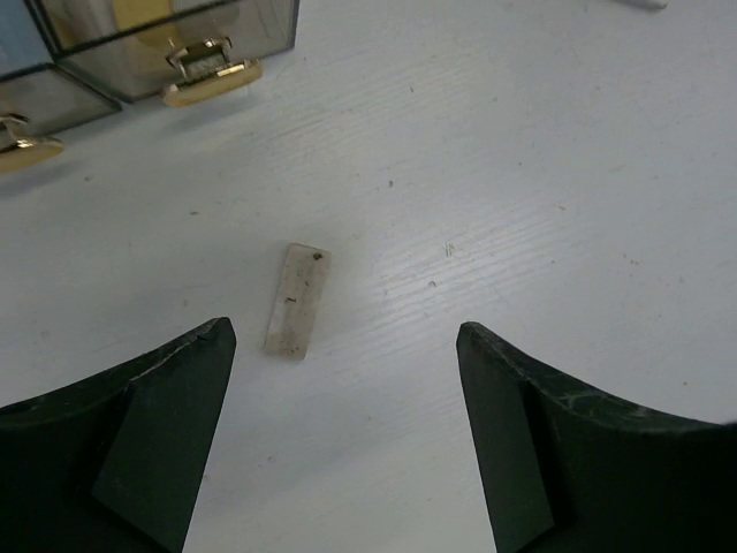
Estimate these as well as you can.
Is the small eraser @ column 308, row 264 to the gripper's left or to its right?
Left
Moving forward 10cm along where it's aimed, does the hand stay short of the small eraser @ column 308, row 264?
No
